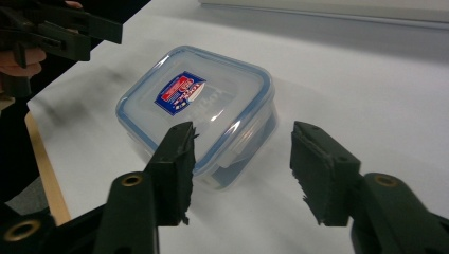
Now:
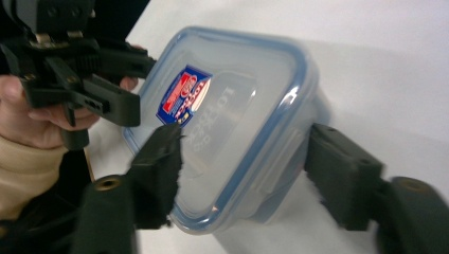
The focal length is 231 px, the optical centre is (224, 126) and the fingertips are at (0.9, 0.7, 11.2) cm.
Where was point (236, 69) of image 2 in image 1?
[225, 78]
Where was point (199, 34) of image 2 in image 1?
[195, 52]
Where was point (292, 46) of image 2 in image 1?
[263, 72]
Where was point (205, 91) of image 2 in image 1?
[200, 90]
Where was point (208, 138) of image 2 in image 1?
[201, 118]
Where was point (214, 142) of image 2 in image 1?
[205, 121]
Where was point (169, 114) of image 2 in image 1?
[168, 102]
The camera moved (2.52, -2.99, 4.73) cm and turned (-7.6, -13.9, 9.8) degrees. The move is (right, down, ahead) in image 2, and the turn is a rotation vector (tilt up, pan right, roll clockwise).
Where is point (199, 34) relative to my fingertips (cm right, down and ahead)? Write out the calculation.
Match in image 1: (195, 52)
Lens distortion: small
With the camera's turn undone = (195, 52) rotated by (7.6, 13.9, -9.8) degrees = (236, 19)
Parallax in x = 236 - 199 = 37 px
Pixels from centre = 236 - 224 = 12 px
Depth = (focal length × move right - pixels from centre × move ahead) / parallax = (231 × 2.52 - 12 × 4.73) / 37 = (582.12 - 56.76) / 37 = 525.36 / 37 = 14.2 cm
Right of the camera = (x - centre x) × depth / focal length = (199 - 224) × 14.2 / 231 = -1.5 cm
Down from the camera = (y - centre y) × depth / focal length = (34 - 126) × 14.2 / 231 = -5.7 cm
From the fingertips = (right, down, depth) - fingertips = (-1.5, -5.7, 14.2) - (0.9, 0.7, 11.2) = (-2.4, -6.4, 3.0) cm
Would closing now pinch that exact spot? no
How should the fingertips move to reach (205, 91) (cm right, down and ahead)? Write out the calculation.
Match in image 1: (200, 90)
Lens distortion: small
With the camera's turn undone = (200, 90) rotated by (7.6, 13.9, -9.8) degrees = (248, 58)
Parallax in x = 248 - 205 = 43 px
Pixels from centre = 248 - 224 = 24 px
Depth = (focal length × move right - pixels from centre × move ahead) / parallax = (231 × 2.52 - 24 × 4.73) / 43 = (582.12 - 113.52) / 43 = 468.6 / 43 = 10.9 cm
Right of the camera = (x - centre x) × depth / focal length = (205 - 224) × 10.9 / 231 = -0.9 cm
Down from the camera = (y - centre y) × depth / focal length = (91 - 126) × 10.9 / 231 = -1.7 cm
From the fingertips = (right, down, depth) - fingertips = (-0.9, -1.7, 10.9) - (0.9, 0.7, 11.2) = (-1.8, -2.4, -0.3) cm
Would closing now pinch that exact spot? no
